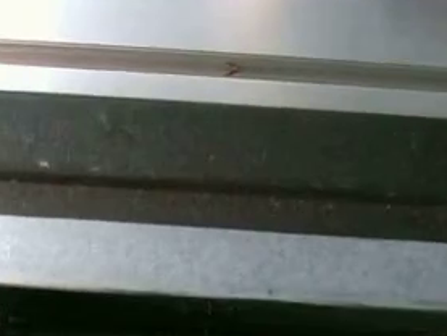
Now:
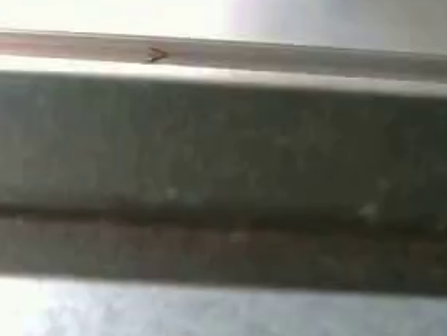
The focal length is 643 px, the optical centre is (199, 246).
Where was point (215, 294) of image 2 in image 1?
out of view
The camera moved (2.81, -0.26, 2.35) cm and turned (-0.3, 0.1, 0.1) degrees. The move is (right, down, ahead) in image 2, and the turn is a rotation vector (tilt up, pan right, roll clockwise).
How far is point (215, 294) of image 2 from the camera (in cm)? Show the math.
Same point in image 1: out of view, so can't triangulate
Estimated depth ≈ 3.7 cm
